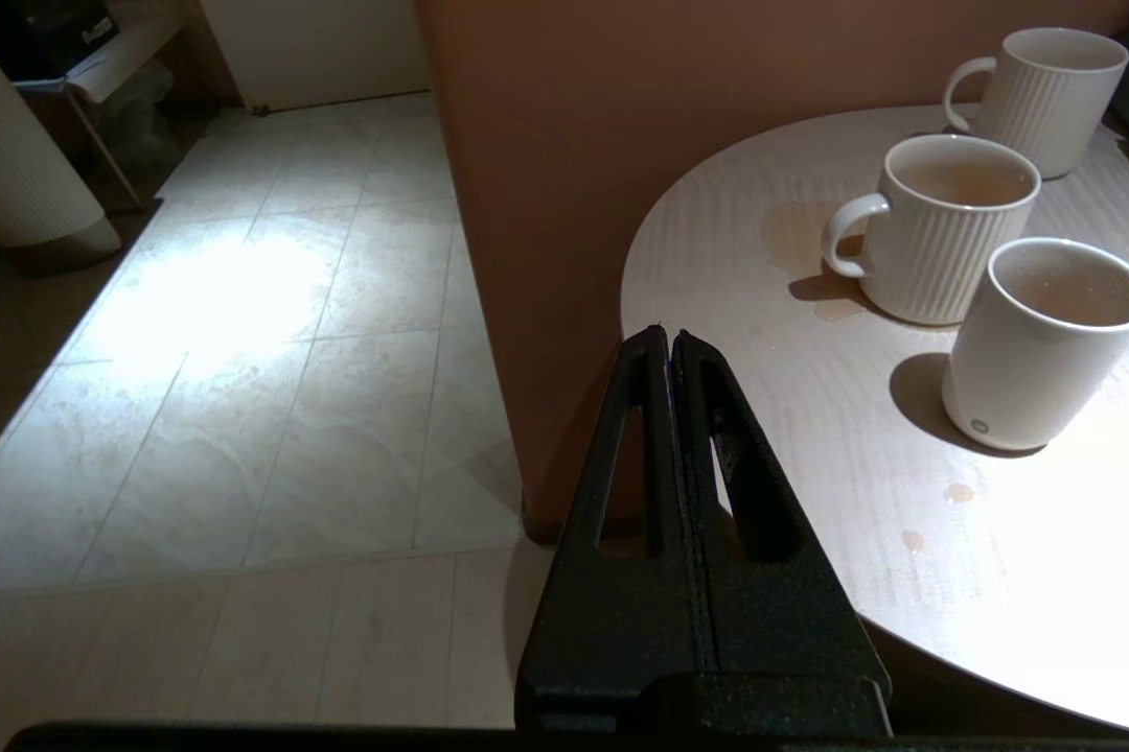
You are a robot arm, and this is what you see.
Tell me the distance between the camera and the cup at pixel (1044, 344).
Depth: 32.4 centimeters.
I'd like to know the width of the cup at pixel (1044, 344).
Around 7.3 centimeters across.
